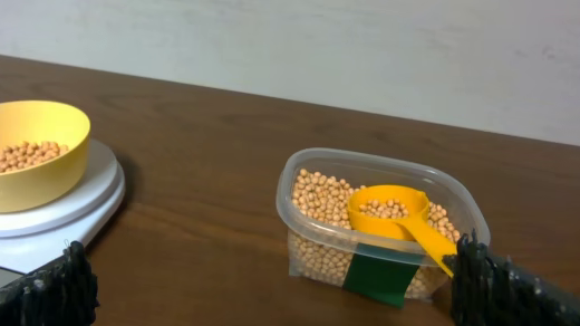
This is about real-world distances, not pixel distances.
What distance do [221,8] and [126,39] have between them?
0.179 meters

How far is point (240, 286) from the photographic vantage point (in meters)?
0.291

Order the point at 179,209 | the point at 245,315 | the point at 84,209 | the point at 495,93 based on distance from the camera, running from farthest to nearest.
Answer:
1. the point at 495,93
2. the point at 179,209
3. the point at 84,209
4. the point at 245,315

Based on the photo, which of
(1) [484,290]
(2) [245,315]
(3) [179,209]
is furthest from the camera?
(3) [179,209]

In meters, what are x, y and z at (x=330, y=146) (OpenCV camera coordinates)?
(0.054, -0.022, 0.497)

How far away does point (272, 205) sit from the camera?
0.378m

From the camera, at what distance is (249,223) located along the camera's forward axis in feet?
1.153

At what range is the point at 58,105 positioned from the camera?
1.043ft

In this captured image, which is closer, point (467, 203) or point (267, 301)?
point (267, 301)

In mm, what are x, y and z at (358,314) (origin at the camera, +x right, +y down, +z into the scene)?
(52, 116, 284)

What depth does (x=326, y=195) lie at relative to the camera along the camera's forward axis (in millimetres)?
317

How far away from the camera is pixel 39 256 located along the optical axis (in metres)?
0.259

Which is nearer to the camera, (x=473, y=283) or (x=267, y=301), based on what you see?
(x=473, y=283)

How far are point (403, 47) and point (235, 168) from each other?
320 millimetres

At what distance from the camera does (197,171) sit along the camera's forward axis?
16.36 inches

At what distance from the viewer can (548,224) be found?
0.404 metres

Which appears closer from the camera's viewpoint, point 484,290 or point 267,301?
point 484,290

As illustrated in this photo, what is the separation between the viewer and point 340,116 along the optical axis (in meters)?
0.583

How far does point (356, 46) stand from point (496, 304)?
0.527 metres

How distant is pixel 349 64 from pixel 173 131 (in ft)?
0.952

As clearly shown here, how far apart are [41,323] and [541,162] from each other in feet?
1.990

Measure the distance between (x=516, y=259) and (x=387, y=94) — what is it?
0.317 meters

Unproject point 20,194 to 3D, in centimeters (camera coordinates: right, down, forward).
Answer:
(-19.7, 2.3, 25.2)
